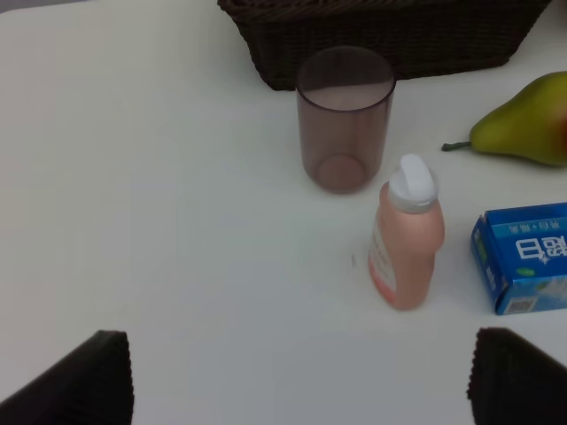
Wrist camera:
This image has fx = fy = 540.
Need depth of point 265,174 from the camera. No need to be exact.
37 cm
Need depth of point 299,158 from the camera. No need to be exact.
38 cm
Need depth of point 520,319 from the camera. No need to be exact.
30 cm
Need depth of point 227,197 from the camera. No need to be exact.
36 cm
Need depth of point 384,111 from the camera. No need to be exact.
30 cm
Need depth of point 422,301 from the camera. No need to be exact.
30 cm
